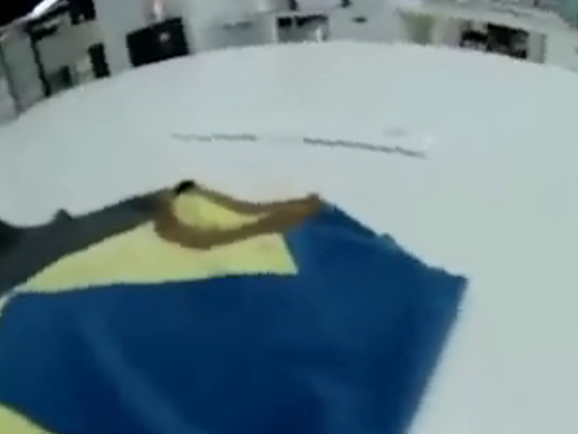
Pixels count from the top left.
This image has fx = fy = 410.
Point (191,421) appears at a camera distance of 0.150m.
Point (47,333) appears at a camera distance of 0.217m.
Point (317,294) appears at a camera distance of 0.202m.
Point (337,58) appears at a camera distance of 0.713m.
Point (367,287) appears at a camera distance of 0.200m.
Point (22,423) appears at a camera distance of 0.167m.
